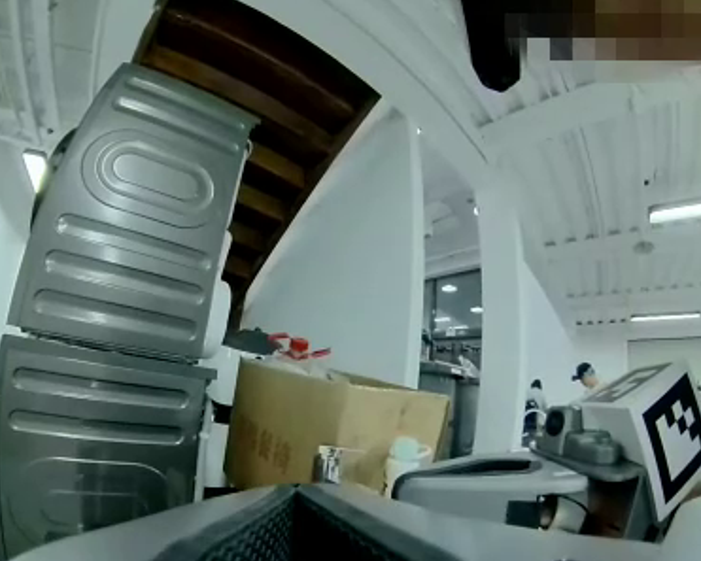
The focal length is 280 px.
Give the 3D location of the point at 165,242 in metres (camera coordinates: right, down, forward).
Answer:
(-0.451, -0.114, 0.628)

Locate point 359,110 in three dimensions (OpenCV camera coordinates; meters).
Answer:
(0.085, -1.036, 1.707)

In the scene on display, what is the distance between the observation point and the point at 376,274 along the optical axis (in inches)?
57.11

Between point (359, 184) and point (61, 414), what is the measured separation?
179.0cm

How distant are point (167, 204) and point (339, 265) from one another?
1.122m

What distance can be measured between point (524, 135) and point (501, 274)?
949mm

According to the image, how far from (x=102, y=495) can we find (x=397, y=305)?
1.255 meters

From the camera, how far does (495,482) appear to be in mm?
122

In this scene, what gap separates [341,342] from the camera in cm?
147.2

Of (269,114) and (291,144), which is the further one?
(291,144)

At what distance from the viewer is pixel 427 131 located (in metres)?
1.744

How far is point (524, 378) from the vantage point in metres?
1.640

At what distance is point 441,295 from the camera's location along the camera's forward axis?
6.865m

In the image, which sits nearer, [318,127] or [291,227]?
[318,127]

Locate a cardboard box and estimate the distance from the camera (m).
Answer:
(327,422), 0.591 m

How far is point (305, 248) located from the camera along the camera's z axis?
6.699ft

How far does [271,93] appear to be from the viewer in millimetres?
1533

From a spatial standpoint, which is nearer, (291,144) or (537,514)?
(537,514)
